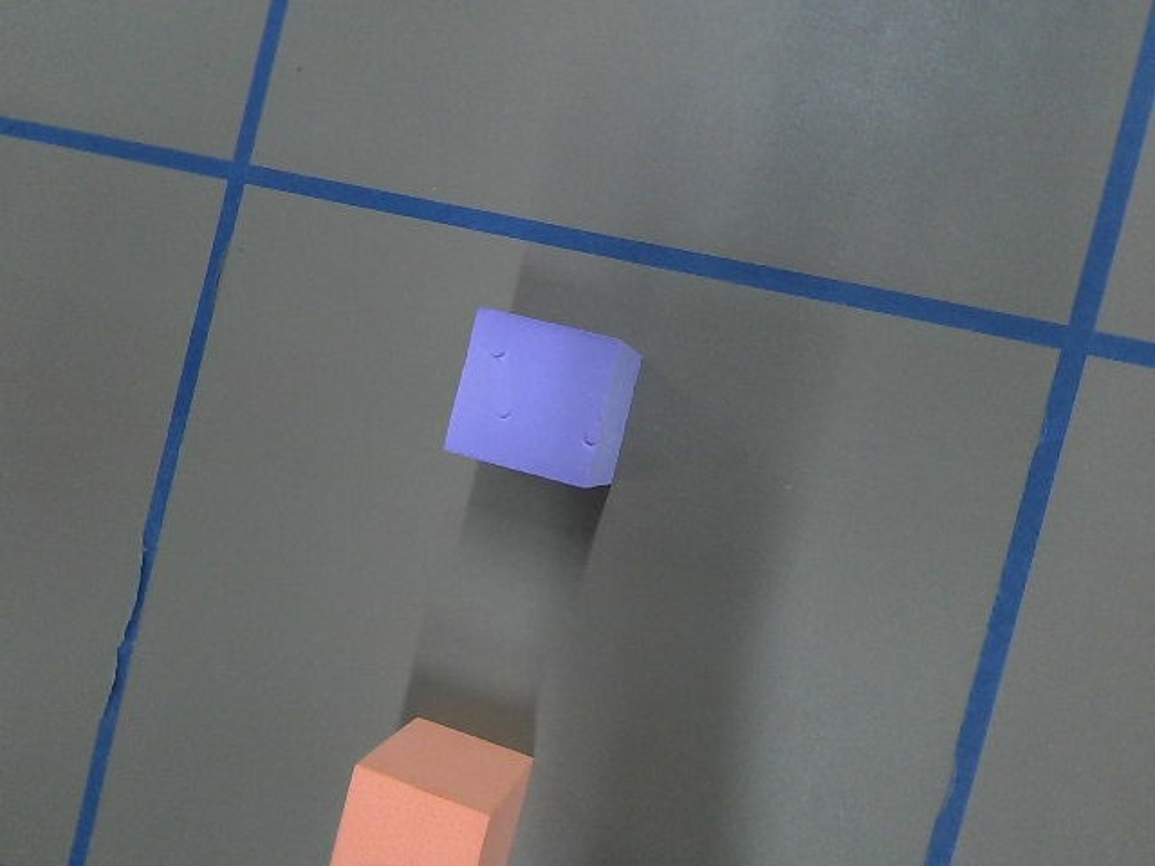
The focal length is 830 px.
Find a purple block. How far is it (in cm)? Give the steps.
Location: (547, 388)
Opposite edges: (462, 379), (625, 419)
Size in pixels = √((625 - 462)² + (419 - 379)²) = 168 px
Actual size ≈ 7.3 cm
Depth = focal length · actual size / size in pixels = 830 · 7.3 / 168 = 36.1 cm
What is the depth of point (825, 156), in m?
0.369
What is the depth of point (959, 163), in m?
0.356
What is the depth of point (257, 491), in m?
0.425
